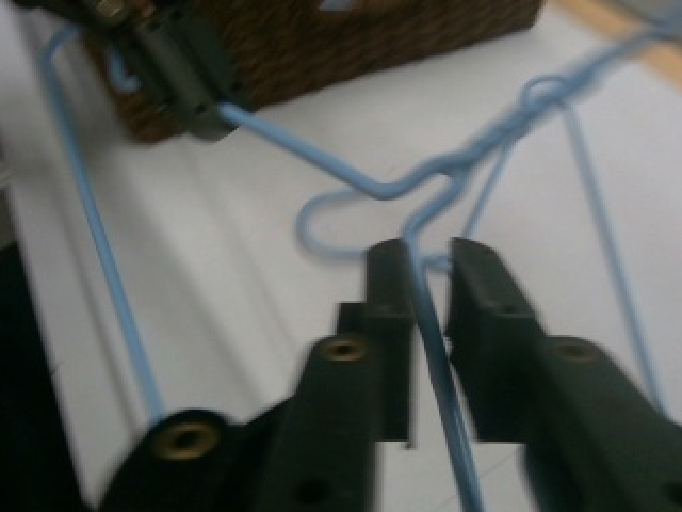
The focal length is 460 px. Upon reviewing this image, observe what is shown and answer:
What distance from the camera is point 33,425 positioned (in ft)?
0.856

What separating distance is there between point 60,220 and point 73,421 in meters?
0.129

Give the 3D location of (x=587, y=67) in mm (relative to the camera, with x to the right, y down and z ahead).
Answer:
(210, -161, 375)

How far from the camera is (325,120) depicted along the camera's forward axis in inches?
13.75

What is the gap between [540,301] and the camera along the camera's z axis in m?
0.260

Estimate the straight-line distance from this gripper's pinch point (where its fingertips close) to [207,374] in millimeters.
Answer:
165

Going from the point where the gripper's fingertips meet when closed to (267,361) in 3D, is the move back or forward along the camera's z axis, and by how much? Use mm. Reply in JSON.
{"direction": "forward", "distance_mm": 133}

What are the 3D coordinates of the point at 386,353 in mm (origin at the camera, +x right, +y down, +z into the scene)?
(8, 16, 77)

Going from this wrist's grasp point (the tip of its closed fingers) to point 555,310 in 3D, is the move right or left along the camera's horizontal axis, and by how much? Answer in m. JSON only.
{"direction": "right", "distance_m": 0.104}

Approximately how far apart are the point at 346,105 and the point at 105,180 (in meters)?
0.176

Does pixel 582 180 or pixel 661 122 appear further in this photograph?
pixel 661 122

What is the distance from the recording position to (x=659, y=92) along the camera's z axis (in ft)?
1.216

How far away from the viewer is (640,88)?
14.74 inches

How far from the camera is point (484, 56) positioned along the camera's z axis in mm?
397

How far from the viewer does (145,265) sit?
279mm

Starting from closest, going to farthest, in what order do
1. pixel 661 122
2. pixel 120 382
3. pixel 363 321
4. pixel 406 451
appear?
pixel 363 321, pixel 406 451, pixel 120 382, pixel 661 122

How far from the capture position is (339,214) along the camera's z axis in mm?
299

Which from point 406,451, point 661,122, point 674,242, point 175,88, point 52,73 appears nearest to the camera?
point 175,88

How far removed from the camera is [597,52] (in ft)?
1.327

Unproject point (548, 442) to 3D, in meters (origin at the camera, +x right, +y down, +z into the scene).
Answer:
(0.029, 0.026, 0.062)

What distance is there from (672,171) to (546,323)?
176 mm

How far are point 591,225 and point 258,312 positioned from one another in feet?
0.716

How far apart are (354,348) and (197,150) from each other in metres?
0.291

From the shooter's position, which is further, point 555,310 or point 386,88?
point 386,88

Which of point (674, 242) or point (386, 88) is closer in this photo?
point (674, 242)

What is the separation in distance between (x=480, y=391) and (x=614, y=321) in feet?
0.718

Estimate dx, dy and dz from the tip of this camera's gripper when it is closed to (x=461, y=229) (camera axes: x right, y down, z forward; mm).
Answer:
(58, -23, 180)
